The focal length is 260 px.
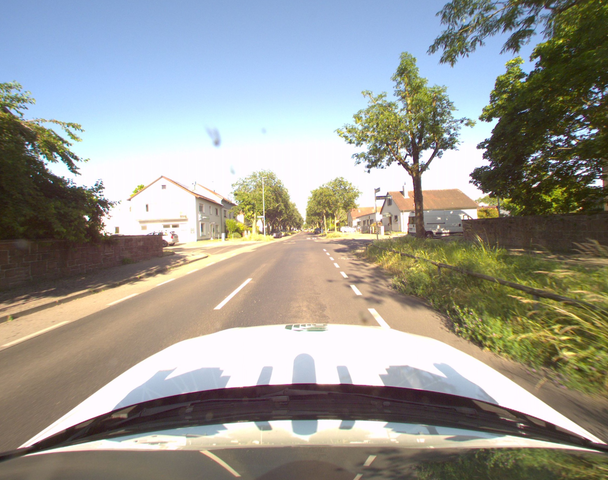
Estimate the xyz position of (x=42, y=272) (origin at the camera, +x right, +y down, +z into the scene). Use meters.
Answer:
(-8.51, 1.04, 8.49)

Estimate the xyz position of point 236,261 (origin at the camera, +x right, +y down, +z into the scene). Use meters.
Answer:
(-3.21, 0.97, 12.43)

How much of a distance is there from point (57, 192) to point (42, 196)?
1144mm

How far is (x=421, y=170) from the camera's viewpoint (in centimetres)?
1144

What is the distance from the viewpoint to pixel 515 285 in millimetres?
3807

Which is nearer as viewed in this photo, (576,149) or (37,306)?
(37,306)

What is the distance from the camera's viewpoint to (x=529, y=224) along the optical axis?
11286mm

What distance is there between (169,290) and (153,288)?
69 centimetres

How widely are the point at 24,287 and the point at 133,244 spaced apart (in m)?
5.44

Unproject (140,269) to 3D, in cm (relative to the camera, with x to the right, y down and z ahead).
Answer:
(-694, 121, 1111)

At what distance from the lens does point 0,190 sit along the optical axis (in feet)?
25.9

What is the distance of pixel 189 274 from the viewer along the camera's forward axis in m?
9.66

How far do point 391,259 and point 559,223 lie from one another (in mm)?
7065

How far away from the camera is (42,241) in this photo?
8.36 meters

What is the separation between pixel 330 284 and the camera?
6967 millimetres

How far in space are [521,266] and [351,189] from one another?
31245mm

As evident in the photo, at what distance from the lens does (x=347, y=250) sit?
16049 mm

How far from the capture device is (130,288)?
7671 mm

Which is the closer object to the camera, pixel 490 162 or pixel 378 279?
pixel 378 279

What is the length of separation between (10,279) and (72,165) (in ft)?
12.0

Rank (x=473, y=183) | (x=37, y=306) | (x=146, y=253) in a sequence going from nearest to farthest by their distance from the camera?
(x=37, y=306) < (x=473, y=183) < (x=146, y=253)

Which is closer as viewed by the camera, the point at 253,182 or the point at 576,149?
the point at 576,149

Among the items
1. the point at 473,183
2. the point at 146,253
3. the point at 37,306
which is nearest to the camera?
the point at 37,306
